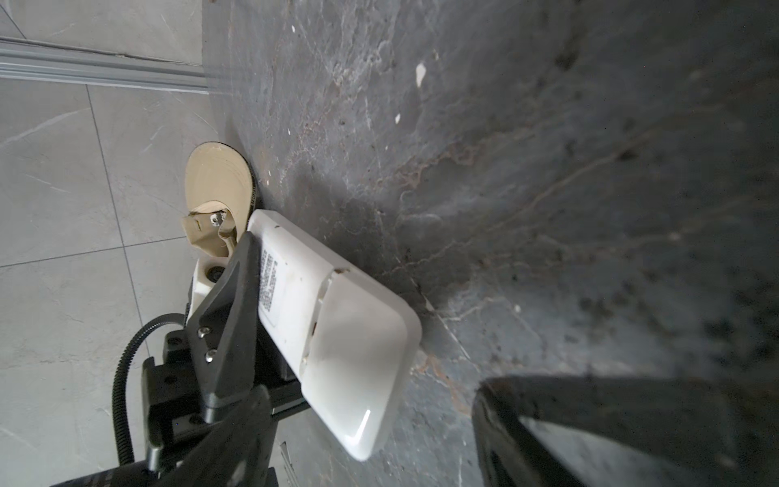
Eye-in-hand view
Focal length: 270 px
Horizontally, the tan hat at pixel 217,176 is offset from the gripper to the left.
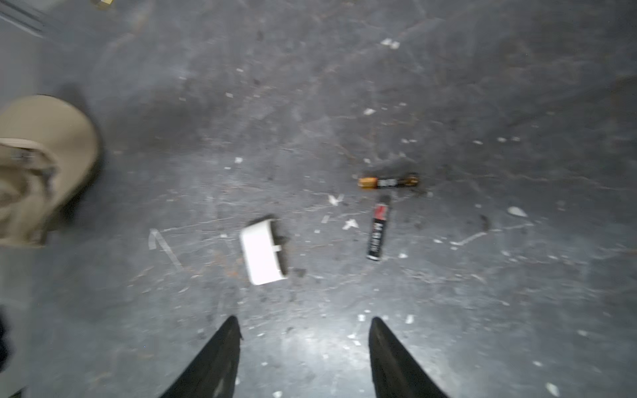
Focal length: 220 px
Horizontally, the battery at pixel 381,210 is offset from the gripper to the right.
